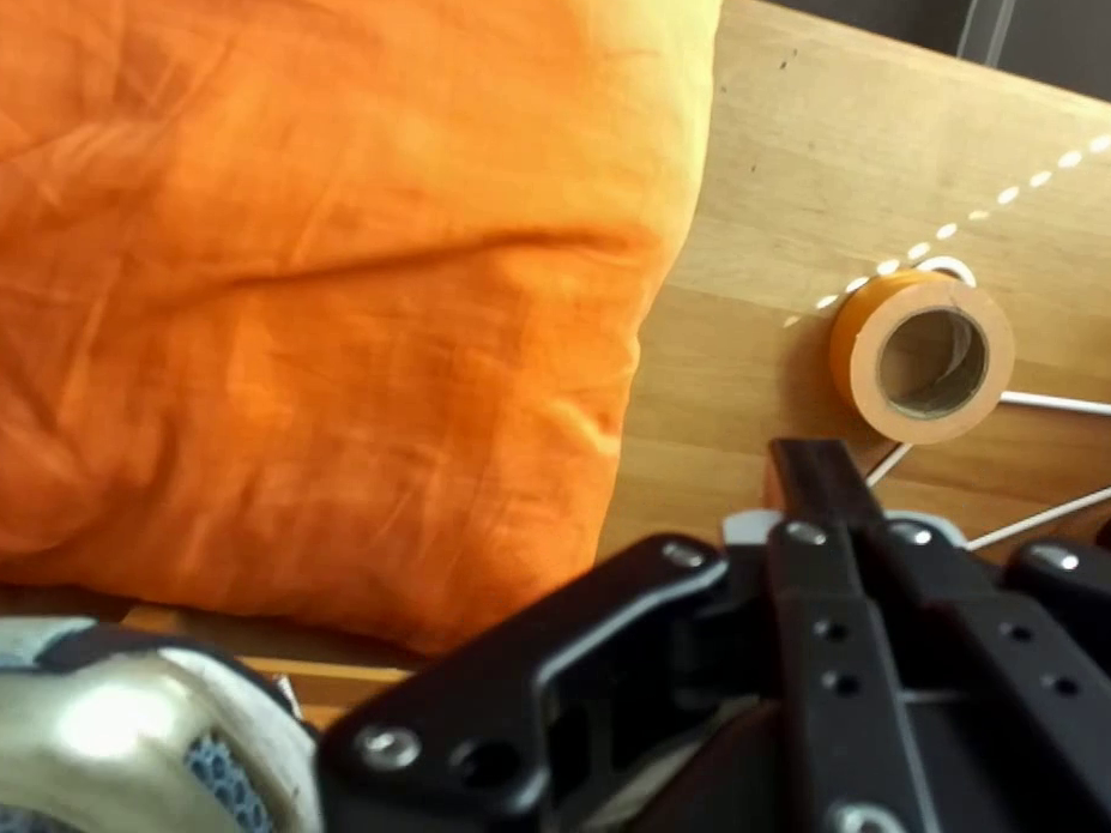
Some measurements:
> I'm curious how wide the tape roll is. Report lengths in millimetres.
126 mm.
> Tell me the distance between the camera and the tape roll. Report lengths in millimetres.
624 mm.
